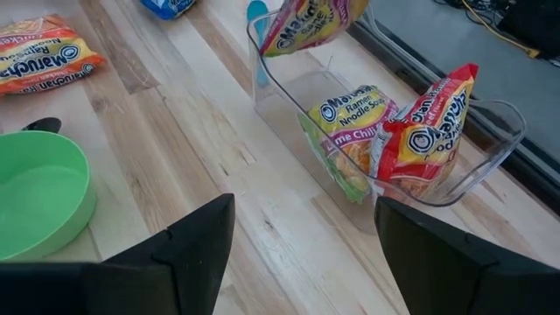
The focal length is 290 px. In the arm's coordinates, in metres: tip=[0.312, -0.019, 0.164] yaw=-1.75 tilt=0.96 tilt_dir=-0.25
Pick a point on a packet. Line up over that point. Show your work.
Packet: pixel (47, 58)
Going straight down, the gripper lands at: (270, 290)
Offset right in the picture: about -0.275 m
Offset up in the picture: about 0.240 m
Picture right, in the arm's axes = (cos(yaw), sin(yaw)) = (cos(-1.75), sin(-1.75)) = (-0.178, -0.984)
Picture up, in the arm's axes = (-sin(yaw), cos(yaw)) = (0.984, -0.178)
Move = offset right * picture right + offset up * picture up = -0.275 * (-0.178, -0.984) + 0.240 * (0.984, -0.178) = (0.285, 0.228) m
Target = tip + move = (0.312, -0.019) + (0.285, 0.228) = (0.597, 0.209) m
Length of the move = sqrt(0.285^2 + 0.228^2) = 0.365 m
Lined up already (within 0.02 m)? 0.365 >= 0.02, so no
